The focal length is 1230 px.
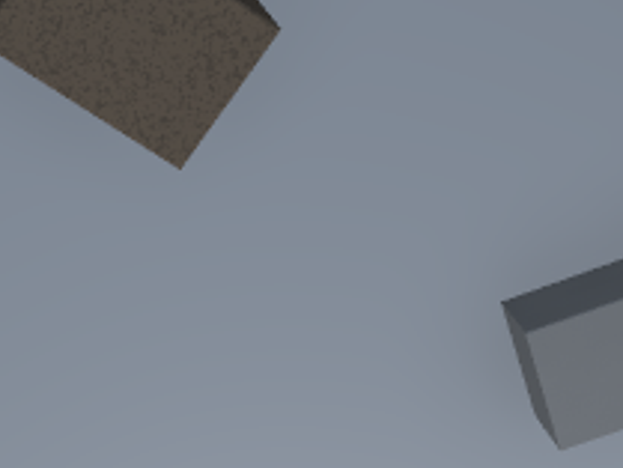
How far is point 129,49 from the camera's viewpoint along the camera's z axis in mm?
306

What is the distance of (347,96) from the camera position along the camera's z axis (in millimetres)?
385

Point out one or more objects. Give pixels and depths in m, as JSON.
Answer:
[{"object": "box", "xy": [126, 22], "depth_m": 0.304}]

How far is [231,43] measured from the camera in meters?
0.311

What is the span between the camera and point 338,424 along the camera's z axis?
0.427 meters
